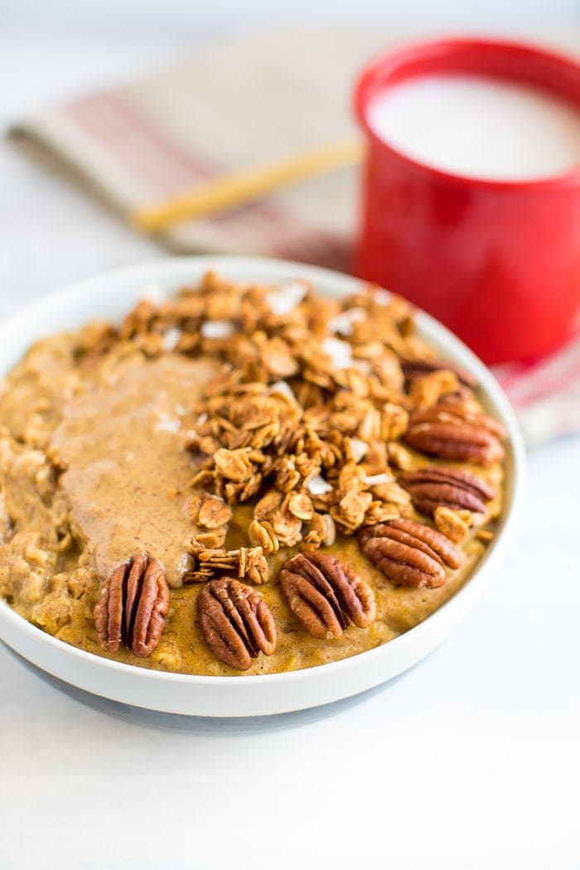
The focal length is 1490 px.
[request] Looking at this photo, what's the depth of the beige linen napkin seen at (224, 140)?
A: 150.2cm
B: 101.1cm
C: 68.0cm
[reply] C
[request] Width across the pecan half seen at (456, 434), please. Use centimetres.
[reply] 1.8cm.
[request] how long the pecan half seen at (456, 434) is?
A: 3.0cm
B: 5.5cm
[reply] A
